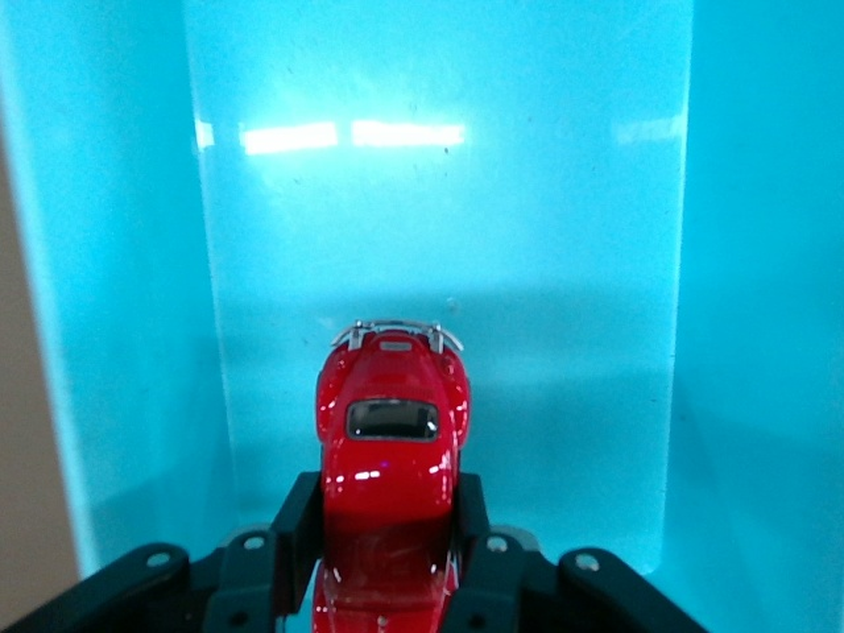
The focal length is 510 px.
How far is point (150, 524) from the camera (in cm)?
17.5
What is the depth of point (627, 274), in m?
0.243
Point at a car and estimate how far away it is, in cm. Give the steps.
Position in the image: (393, 398)
Edges: (321, 476), (457, 477)
Span in the image = √((457 - 321)² + (477 - 476)²) = 136 px
Real span ≈ 3.6 cm
Depth = focal length × real span / span in the image = 510 × 3.6 / 136 = 13.5 cm
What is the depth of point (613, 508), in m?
0.263
